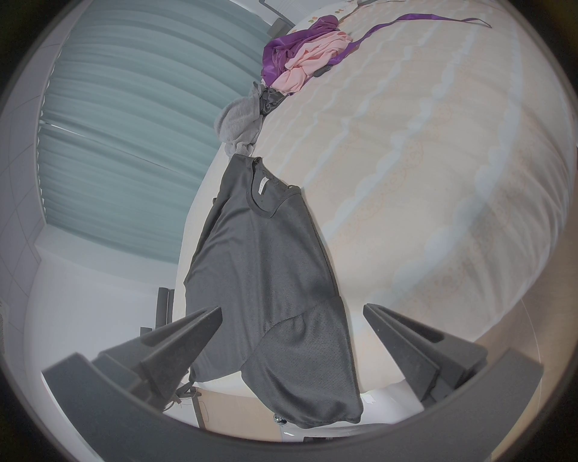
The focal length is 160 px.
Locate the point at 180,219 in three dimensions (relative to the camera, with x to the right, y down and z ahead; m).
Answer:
(-1.404, -0.148, 1.772)

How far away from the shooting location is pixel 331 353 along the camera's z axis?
10.0 centimetres

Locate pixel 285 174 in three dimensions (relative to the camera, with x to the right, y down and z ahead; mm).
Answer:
(-5, -87, 231)

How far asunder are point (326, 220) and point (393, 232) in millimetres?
66

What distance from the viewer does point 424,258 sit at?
0.079 m

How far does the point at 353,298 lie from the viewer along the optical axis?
10.8 cm

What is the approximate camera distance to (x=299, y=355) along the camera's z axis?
0.119 metres

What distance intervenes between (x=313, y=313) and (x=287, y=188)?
0.514 ft

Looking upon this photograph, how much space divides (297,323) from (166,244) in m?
2.584

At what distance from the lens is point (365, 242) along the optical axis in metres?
0.115

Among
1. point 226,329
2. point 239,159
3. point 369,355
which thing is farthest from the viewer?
point 239,159

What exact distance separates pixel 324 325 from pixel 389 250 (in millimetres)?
77

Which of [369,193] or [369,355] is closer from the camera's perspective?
[369,355]

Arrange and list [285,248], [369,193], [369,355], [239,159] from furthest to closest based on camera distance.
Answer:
[239,159] > [285,248] > [369,193] > [369,355]

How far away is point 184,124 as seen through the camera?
1.092 meters

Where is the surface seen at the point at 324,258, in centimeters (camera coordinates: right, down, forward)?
(3.3, 2.5, 13.7)

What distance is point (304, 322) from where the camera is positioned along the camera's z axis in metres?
0.128

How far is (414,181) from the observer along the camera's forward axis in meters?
0.094

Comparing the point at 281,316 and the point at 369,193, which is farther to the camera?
the point at 281,316

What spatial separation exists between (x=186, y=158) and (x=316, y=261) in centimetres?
175.1

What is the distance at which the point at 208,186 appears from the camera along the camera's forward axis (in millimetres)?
829

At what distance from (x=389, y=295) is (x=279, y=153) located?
271mm

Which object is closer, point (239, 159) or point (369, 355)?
point (369, 355)
